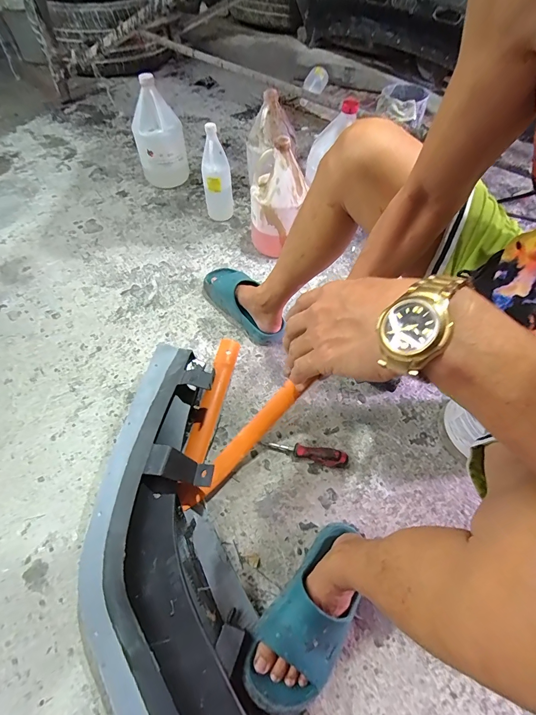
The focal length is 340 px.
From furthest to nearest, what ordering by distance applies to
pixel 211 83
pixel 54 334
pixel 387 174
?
pixel 211 83 → pixel 54 334 → pixel 387 174

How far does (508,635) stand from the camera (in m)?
0.179

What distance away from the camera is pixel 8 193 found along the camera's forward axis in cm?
113.3

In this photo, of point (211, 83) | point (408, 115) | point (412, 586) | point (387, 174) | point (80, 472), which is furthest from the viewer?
point (211, 83)

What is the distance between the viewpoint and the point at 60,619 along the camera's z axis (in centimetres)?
53.4

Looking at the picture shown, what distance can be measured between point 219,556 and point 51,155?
59.56 inches

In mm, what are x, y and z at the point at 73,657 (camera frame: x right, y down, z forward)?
(-296, 456, 512)

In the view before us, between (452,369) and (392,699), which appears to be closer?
(452,369)

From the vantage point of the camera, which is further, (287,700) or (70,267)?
(70,267)

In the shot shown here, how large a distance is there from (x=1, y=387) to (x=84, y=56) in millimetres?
1284

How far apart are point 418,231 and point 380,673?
0.645 meters

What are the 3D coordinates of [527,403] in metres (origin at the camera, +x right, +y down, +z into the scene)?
(0.126, 0.022, 0.163)

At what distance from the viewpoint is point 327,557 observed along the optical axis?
0.499m

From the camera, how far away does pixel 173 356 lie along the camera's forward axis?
2.124ft

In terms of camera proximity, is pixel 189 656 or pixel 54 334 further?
pixel 54 334

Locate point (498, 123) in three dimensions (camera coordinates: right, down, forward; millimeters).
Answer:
(194, -196, 282)

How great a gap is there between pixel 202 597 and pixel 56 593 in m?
0.246

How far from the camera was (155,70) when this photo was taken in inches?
66.48

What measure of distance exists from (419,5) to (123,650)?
2329mm

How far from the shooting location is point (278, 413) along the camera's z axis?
2.052 ft

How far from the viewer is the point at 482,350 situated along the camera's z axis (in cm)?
16.7

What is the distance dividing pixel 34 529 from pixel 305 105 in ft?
5.370

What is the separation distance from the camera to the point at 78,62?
125.0 centimetres
